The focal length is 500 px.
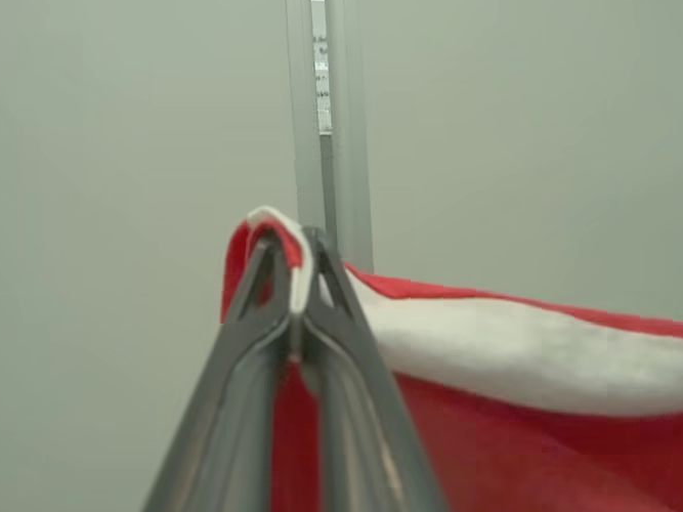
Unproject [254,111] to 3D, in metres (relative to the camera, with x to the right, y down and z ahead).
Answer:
(-0.092, -0.154, 0.514)

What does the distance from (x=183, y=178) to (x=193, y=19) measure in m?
0.17

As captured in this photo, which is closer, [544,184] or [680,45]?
[544,184]

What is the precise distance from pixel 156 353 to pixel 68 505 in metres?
0.16

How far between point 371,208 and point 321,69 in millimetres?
167

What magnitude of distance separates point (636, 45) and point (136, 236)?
0.73 metres

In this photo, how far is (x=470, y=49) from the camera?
0.62 metres

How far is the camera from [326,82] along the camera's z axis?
550mm

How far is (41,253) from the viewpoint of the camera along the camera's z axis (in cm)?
43.2

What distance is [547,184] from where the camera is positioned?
26.37 inches

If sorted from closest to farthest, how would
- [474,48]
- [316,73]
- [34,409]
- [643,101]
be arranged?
[34,409] → [316,73] → [474,48] → [643,101]

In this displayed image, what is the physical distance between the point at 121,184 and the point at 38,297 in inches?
5.11

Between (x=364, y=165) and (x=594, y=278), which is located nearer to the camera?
(x=364, y=165)

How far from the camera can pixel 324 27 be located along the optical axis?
0.55 meters

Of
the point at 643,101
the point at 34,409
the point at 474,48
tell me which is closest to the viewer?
the point at 34,409

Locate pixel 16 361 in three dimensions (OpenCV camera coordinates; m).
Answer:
(-0.295, 0.098, 0.426)

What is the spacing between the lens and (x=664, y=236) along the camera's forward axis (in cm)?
75.2

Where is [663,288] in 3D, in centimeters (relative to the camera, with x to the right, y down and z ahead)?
(44.8, 4.4, 75.1)

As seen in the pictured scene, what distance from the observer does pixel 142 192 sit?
0.47 m

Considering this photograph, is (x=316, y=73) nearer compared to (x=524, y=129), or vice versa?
(x=316, y=73)

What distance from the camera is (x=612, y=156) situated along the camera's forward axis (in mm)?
713

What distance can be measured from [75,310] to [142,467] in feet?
0.55

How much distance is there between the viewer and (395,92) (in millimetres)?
584
